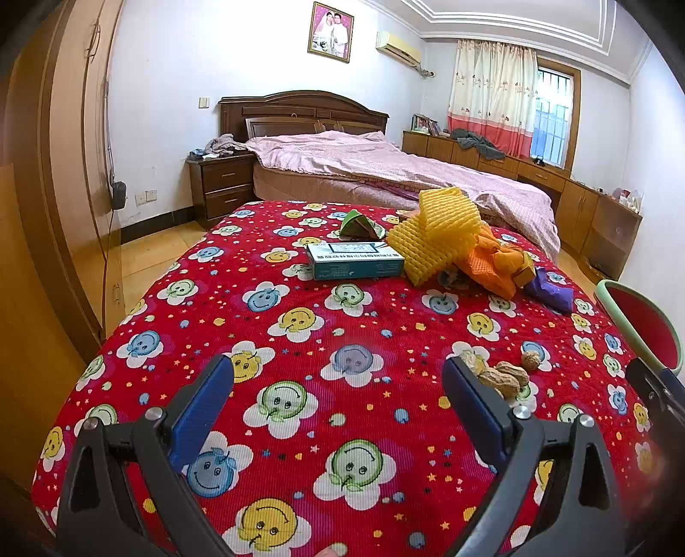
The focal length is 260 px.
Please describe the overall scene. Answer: The photo shows a bedroom viewed from behind two dark gripper jaws, with a surface in the foreground covered by a red cloth printed with smiling flowers. Several items rest on the cloth, including a box, yellow textured material, an orange cloth and some brown, walnut-like objects. Behind it are a bed with a dark wooden headboard, wooden furniture, a curtained window and a framed picture on a white wall.
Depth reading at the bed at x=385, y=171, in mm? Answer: 1177
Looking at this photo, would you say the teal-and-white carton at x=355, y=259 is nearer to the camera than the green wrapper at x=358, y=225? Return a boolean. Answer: true
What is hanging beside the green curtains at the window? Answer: The curtains are not green; they are cream with a pattern on the upper part and reddish-pink on the lower part.
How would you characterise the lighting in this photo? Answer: Bright and fairly even.
